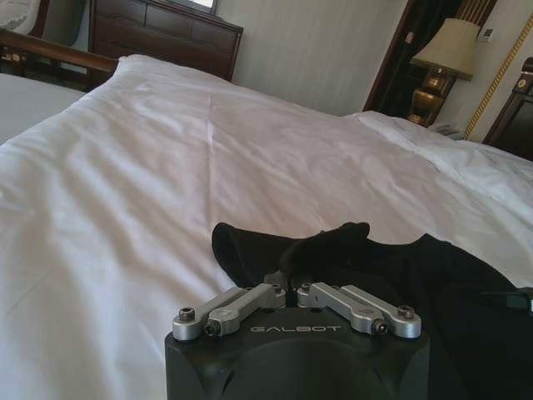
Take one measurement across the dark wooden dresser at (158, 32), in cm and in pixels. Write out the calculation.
Actual span ≈ 112.5 cm
Edges: (90, 19), (237, 48)
Span in the image = √((237 − 90)² + (48 − 19)²) = 150 px
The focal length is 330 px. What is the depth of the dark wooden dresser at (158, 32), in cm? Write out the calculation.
Depth = focal length × actual span ÷ span in the image = 330 × 112.5 ÷ 150 = 247.5 cm
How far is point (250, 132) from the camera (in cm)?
80.4
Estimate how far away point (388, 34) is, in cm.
335.4
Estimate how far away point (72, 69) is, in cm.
289.9
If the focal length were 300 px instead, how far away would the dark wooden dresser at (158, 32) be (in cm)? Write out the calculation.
Depth = focal length × actual span ÷ span in the image = 300 × 112.5 ÷ 150 = 225.0 cm
